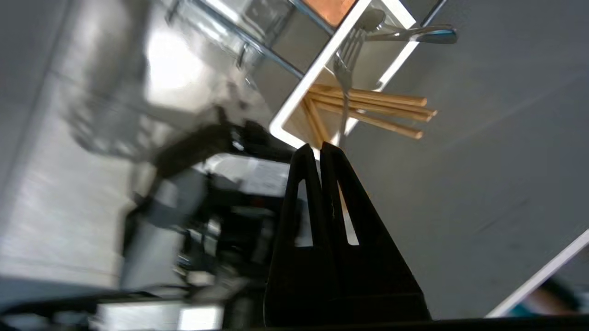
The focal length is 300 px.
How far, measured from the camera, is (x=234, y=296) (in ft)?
1.534

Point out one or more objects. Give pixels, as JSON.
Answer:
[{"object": "caddy", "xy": [294, 101]}, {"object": "chopsticks", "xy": [368, 108]}]

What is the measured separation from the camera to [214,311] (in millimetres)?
445

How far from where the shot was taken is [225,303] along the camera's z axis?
45.5 cm
